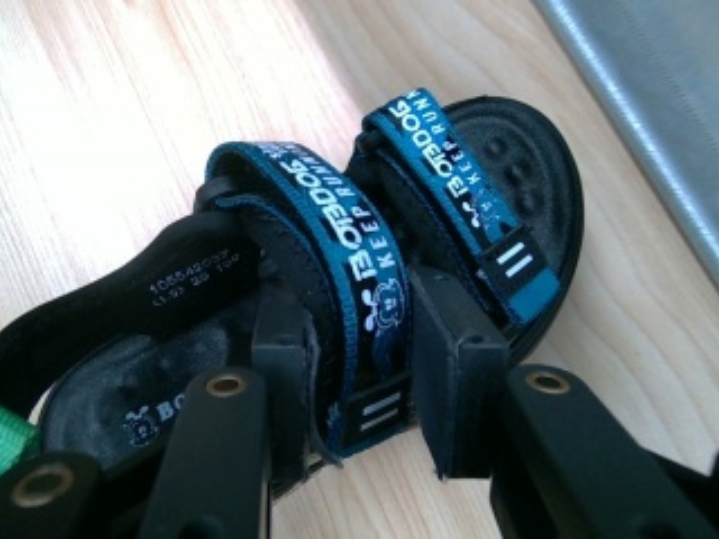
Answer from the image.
The distance separating the spot at pixel (392, 72) and the black sandal seen at (290, 315) is roughly 15.2cm.
Comparing the spot at pixel (111, 25) with the black sandal seen at (290, 315), the nearer to the camera is the black sandal seen at (290, 315).
From where the picture was taken, the spot at pixel (699, 57) is about 20.6cm away.
Given the spot at pixel (353, 230) and the spot at pixel (699, 405), the farther one from the lens is the spot at pixel (699, 405).
In this image, the depth of the spot at pixel (171, 135) is roughly 19.6cm.
